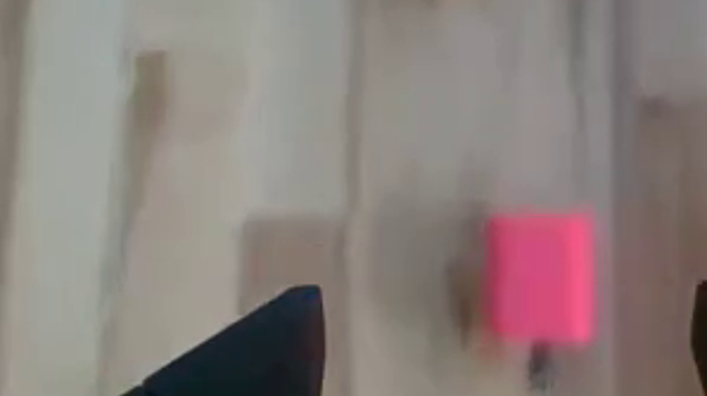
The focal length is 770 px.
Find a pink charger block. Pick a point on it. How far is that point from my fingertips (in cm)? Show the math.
Where the fingertips would meet: at (526, 312), depth: about 10.9 cm
Pink charger block: at (539, 243), depth: about 23.0 cm
Forward = object depth - fingertip depth = 23.0 - 10.9 = 12.1 cm
Right of the fingertips: about 1.6 cm
Down from the fingertips: about 0.0 cm
Total distance = sqrt(forward^2 + right^2 + down^2) = sqrt(12.1^2 + 1.6^2 + 0.0^2) = 12.2 cm
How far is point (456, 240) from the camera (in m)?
0.27
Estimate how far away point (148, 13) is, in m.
0.29
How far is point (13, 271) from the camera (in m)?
0.28
